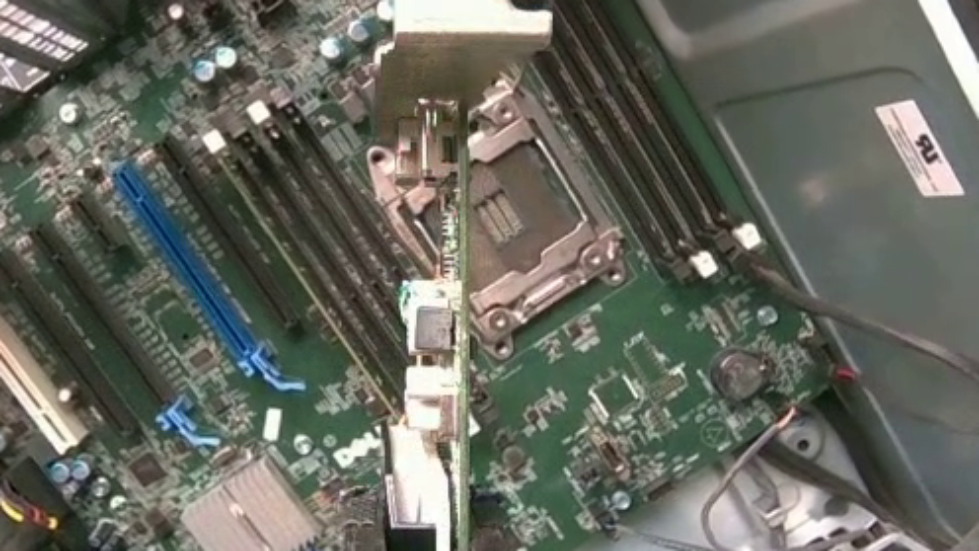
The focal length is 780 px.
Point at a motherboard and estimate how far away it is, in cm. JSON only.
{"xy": [156, 275], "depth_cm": 31.8}
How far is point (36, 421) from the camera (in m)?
0.311
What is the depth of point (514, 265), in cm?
32.0
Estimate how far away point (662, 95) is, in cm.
31.3
